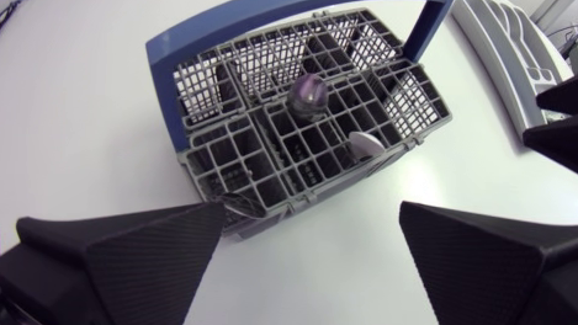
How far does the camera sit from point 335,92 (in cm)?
20.9

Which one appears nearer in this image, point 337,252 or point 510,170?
point 337,252

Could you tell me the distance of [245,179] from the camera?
18.3 cm

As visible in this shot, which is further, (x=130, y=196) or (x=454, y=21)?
(x=454, y=21)

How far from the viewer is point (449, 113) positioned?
8.56 inches

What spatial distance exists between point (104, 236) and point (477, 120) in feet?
1.551

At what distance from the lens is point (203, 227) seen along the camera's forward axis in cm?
9.0

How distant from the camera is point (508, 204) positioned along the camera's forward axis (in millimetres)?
323

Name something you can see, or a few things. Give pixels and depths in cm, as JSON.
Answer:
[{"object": "basket", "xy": [301, 122], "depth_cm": 19.9}]

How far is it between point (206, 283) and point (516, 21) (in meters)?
0.802

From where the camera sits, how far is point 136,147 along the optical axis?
0.301 meters

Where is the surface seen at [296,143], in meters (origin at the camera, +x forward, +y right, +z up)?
(0.198, 0.005, 0.014)

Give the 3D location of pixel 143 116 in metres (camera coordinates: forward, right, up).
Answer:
(0.315, -0.185, 0.054)

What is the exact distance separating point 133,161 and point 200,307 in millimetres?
179

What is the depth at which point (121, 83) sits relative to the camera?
327 millimetres

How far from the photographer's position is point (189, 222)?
80mm

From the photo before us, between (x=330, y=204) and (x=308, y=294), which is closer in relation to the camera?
(x=308, y=294)

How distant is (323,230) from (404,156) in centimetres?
14.1
